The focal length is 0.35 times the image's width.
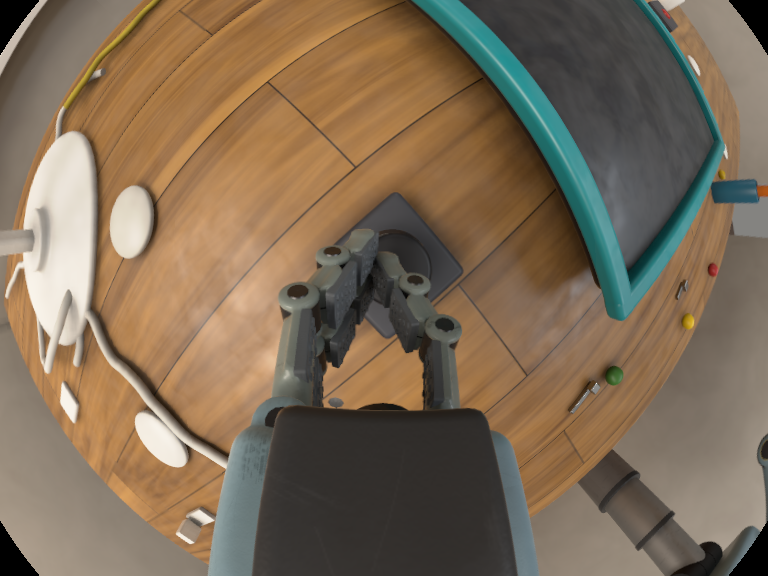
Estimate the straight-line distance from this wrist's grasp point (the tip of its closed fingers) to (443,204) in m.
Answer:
0.12

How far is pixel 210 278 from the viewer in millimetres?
228

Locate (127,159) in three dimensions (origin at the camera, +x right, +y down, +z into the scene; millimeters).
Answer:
(-313, -157, 196)

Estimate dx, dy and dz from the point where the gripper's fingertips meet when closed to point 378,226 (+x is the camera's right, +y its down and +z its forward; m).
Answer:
(0.001, -0.039, 0.062)

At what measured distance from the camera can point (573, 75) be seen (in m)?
0.16

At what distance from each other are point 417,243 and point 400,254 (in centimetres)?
1.4

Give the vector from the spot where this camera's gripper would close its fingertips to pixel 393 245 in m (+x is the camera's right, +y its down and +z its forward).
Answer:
(0.012, -0.020, 0.035)

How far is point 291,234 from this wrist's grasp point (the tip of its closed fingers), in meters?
0.12

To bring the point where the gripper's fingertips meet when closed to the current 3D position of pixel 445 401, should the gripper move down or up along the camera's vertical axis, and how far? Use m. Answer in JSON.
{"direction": "down", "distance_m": 0.044}

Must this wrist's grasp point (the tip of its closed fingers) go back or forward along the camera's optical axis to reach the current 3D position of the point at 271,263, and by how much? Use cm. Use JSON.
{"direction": "forward", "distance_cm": 8.4}

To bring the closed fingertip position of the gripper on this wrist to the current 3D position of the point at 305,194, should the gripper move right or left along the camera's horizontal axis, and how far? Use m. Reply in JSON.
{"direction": "left", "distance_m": 0.064}

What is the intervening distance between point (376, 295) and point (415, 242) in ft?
0.15

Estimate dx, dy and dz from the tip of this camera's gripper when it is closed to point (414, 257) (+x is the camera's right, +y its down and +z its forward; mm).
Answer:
(26, -12, 37)

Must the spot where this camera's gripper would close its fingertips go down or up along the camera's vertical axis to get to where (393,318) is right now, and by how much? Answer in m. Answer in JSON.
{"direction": "down", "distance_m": 0.022}

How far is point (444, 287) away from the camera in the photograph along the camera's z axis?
0.22 metres

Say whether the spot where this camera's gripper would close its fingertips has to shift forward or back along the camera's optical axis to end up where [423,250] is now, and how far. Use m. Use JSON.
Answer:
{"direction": "forward", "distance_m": 0.037}

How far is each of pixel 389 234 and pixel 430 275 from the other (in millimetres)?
40

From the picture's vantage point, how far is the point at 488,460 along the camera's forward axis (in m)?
0.03

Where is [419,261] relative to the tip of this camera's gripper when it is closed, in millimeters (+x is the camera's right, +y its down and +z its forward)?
(30, -10, 38)

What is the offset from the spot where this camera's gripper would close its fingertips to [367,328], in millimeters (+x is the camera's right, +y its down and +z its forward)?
(-10, 45, 99)
